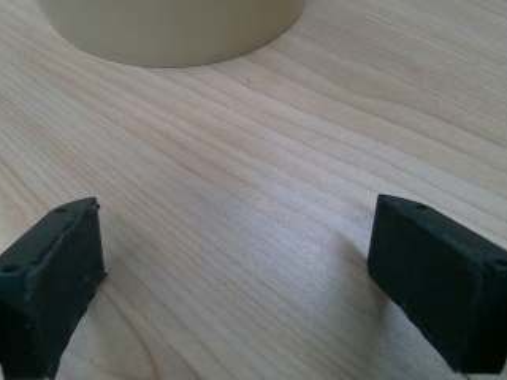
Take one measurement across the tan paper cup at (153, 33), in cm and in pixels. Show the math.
True size ≈ 9.6 cm
Edges: (59, 33), (282, 33)
Size in pixels = 282 - 59 = 223 px
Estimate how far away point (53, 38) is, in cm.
15.0
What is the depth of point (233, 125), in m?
0.13
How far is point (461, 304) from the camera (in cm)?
6.3
